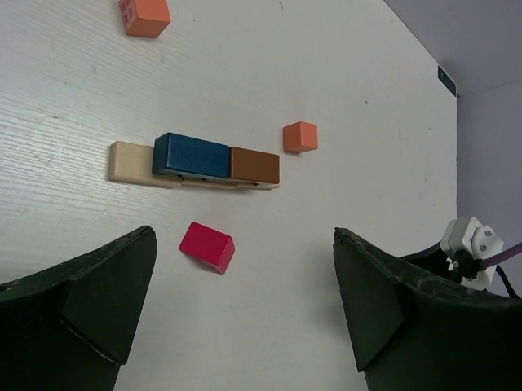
Estimate the camera's range to the blue block @ <182, 155>. A rough figure will do.
0.26 m
Q: how far are the fingertips from the red-orange block @ <145, 16>? A rough figure will do.
0.22 m
What is the fingertip distance to the red block @ <210, 246>? A rough figure will do.
0.15 m
Along the line the hand is pointing, how far ahead of the fingertips does the pale tan block @ <131, 159> lie? A rough figure will do.
0.11 m
Relative to the gripper, how far over to the left or right is the blue block @ <182, 155>? A rough figure will do.
0.05 m to the left
